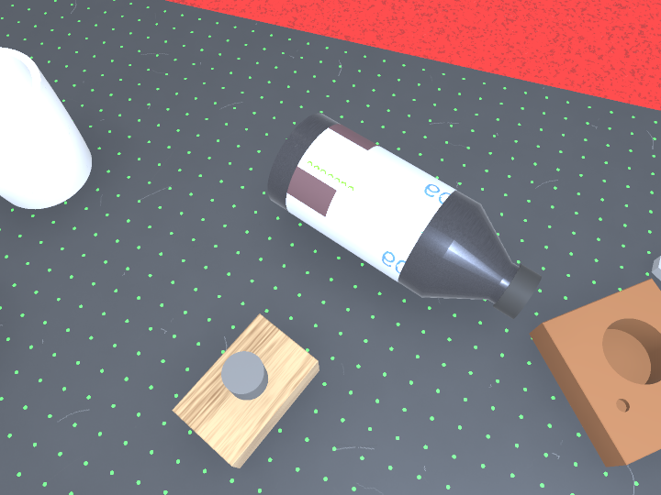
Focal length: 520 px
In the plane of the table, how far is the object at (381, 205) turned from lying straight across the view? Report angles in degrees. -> 36°
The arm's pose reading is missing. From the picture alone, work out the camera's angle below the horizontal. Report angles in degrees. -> 64°
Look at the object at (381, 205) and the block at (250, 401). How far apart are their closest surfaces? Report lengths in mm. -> 64 millimetres
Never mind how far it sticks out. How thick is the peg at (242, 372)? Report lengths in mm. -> 22 millimetres
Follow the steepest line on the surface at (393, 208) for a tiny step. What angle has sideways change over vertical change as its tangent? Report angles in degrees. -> 68°
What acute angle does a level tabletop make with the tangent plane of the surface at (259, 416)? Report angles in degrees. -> 0°
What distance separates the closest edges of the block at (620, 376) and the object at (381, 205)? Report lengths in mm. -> 15 millimetres
